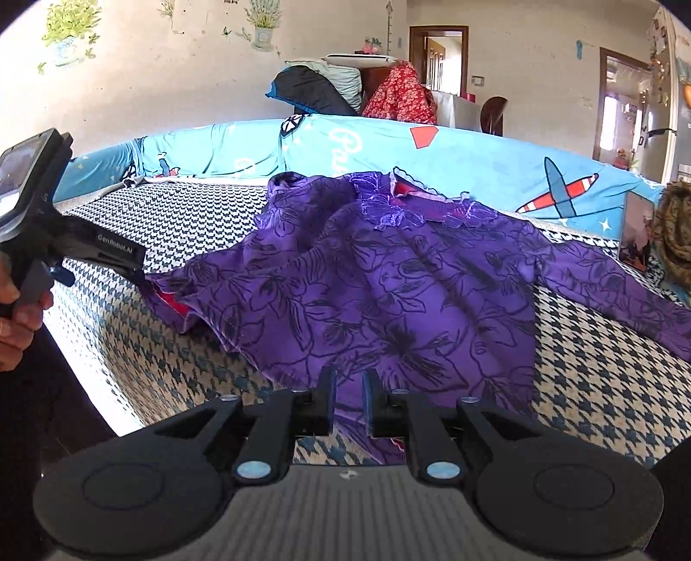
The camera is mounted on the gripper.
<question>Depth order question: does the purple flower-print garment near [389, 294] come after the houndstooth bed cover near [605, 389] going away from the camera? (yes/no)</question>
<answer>Yes</answer>
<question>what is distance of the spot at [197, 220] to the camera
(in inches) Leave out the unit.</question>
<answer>22.6</answer>
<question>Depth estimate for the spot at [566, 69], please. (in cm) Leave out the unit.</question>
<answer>235.3</answer>
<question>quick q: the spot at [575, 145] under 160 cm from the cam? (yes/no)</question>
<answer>No</answer>
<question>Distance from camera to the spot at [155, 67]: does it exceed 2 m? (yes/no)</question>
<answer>No</answer>
